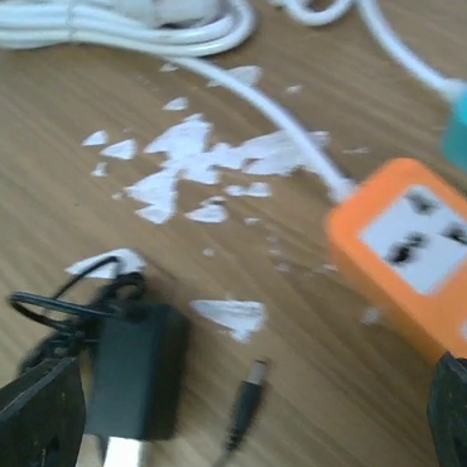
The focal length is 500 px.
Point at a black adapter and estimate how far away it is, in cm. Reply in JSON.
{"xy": [140, 354], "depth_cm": 17.9}
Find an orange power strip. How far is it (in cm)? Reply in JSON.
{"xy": [460, 285], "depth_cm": 17.5}
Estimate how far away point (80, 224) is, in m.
0.244
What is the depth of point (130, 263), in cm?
23.1
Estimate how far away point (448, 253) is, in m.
0.180
